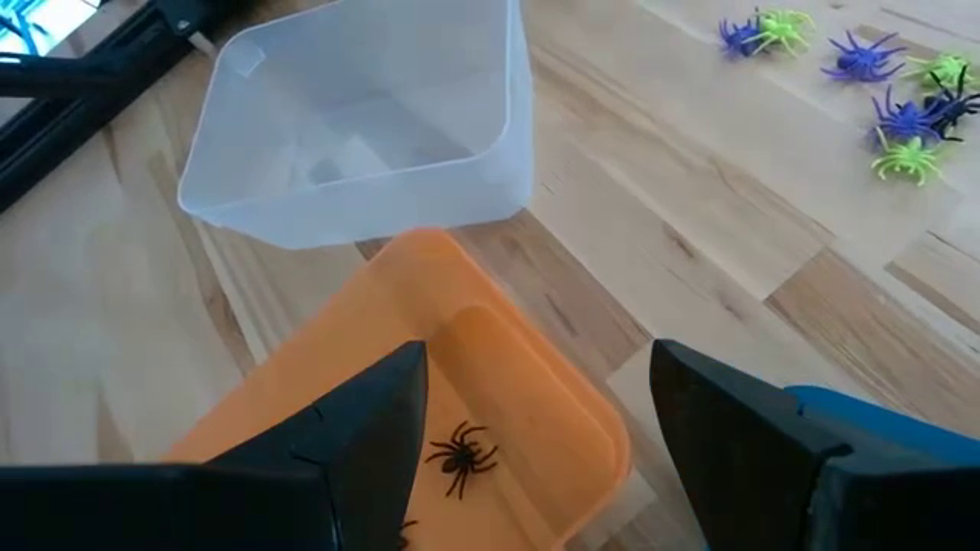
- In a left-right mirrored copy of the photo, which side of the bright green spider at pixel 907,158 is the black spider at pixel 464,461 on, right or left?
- Right
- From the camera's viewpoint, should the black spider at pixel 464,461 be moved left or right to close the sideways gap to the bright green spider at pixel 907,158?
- Right
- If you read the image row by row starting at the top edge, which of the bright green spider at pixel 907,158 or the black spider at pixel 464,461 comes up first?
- The bright green spider
